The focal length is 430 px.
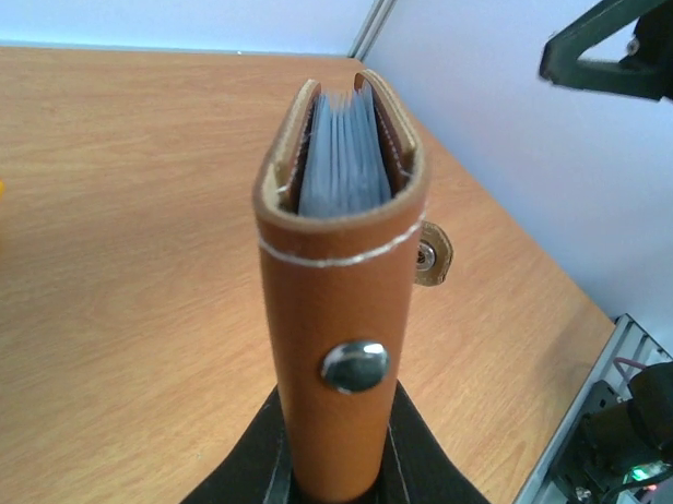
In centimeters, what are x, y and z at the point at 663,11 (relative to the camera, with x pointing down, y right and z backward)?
(-9.9, 13.4, -17.4)

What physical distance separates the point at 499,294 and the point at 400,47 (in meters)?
0.542

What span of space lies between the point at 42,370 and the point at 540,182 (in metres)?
0.742

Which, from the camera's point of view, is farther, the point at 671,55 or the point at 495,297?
the point at 495,297

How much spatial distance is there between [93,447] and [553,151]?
743mm

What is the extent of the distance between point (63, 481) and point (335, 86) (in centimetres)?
69.3

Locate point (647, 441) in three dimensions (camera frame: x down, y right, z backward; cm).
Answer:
(19.0, 31.1, -42.7)

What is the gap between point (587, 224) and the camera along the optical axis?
0.710 metres

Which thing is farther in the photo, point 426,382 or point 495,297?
point 495,297

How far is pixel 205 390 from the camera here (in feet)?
1.131

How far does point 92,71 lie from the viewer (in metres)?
0.514

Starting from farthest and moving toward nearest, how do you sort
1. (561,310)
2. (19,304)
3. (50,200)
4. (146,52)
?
(561,310), (146,52), (50,200), (19,304)

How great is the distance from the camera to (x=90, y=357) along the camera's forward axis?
0.321 m

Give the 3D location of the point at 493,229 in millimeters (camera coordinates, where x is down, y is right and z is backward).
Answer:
(-37, 259, -705)

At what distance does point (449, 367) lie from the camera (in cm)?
47.7

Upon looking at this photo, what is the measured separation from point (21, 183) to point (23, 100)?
12.0cm

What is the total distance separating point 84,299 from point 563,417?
1.728ft

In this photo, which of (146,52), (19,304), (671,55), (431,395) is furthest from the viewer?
(146,52)

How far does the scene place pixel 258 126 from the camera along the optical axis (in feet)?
1.946

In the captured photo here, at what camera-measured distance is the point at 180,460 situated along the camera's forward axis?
0.306 metres

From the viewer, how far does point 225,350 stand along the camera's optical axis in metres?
0.373

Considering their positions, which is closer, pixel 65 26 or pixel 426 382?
pixel 426 382

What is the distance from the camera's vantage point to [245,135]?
1.866 feet
